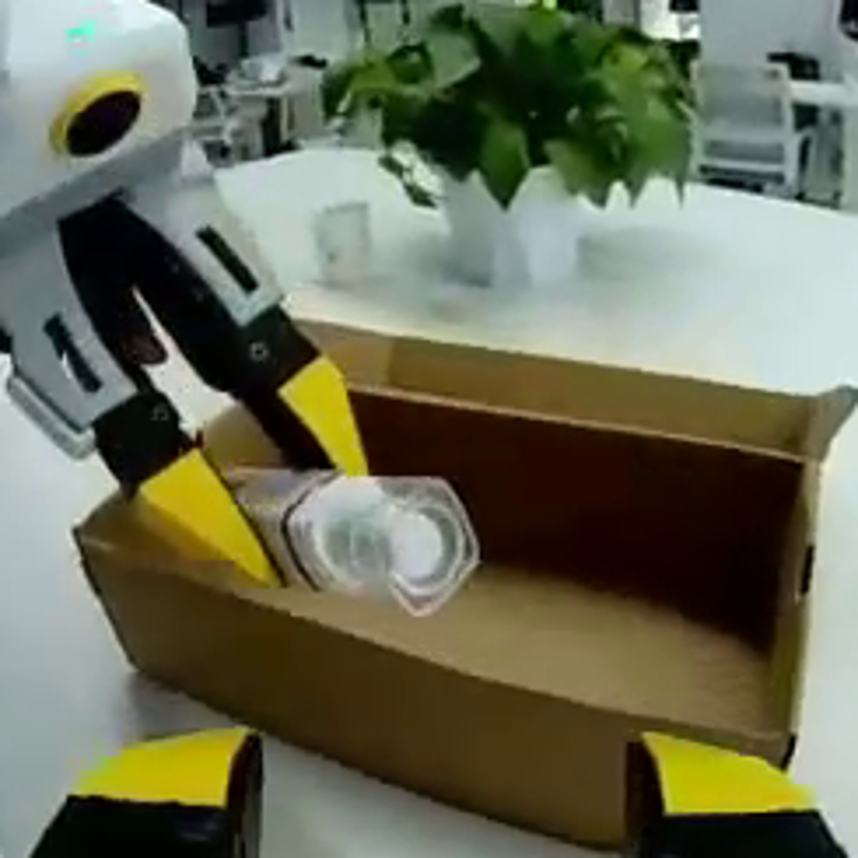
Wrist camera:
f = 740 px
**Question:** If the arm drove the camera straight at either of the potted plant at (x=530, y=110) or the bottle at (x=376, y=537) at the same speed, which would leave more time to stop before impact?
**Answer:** the potted plant

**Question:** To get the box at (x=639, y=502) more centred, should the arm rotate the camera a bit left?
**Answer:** no

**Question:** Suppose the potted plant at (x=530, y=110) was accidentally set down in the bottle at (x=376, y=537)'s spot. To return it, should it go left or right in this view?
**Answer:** right

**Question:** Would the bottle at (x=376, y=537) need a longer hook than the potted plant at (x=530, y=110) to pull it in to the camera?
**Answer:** no

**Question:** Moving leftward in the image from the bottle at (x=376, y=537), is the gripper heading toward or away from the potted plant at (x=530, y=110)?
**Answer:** away from

